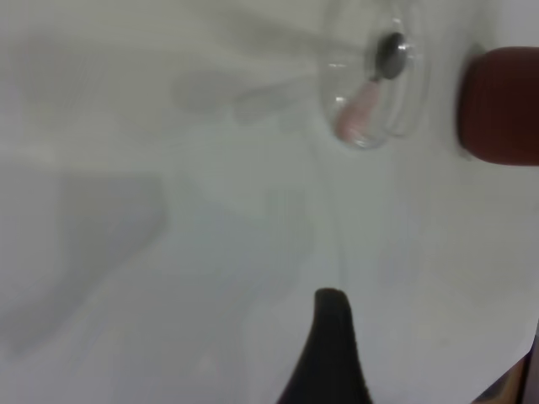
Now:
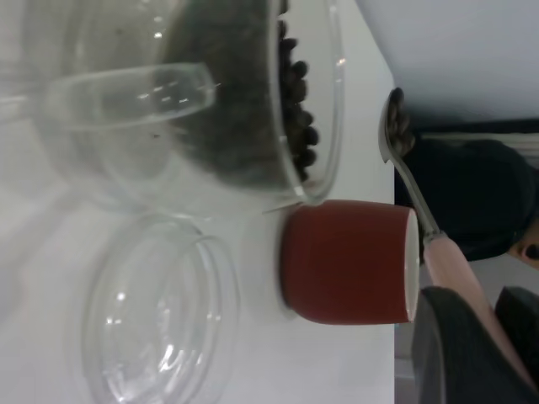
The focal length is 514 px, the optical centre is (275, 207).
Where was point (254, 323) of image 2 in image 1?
[433, 134]
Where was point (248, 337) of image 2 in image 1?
[426, 143]
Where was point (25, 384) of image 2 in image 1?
[291, 53]
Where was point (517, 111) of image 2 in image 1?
out of view
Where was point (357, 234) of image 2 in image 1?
out of view
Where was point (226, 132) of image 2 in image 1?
out of view
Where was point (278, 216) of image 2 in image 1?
[468, 53]
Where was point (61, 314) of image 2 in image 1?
[316, 19]
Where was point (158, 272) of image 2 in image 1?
[375, 33]
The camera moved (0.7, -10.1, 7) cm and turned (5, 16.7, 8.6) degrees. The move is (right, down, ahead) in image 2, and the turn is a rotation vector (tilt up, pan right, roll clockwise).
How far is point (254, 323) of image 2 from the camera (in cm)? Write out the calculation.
Match in image 1: (433, 134)
Lens distortion: small
With the camera's turn undone = (433, 134) rotated by (-5, -16.7, -8.6) degrees = (270, 171)
Shift in y = 171 - 323 = -152 px
Pixels from centre = 171 - 207 = -36 px
Depth = (focal length · move down - pixels from centre · move ahead) / shift = (514 · (-10.1) - (-36) · 7) / (-152) = (-5191.4 - (-252)) / (-152) = -4939.4 / (-152) = 32.5 cm
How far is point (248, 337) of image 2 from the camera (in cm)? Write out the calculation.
Match in image 1: (426, 143)
Lens distortion: small
With the camera's turn undone = (426, 143) rotated by (-5, -16.7, -8.6) degrees = (265, 180)
Shift in y = 180 - 337 = -157 px
Pixels from centre = 180 - 207 = -27 px
Depth = (focal length · move down - pixels from centre · move ahead) / shift = (514 · (-10.1) - (-27) · 7) / (-157) = (-5191.4 - (-189)) / (-157) = -5002.4 / (-157) = 31.9 cm
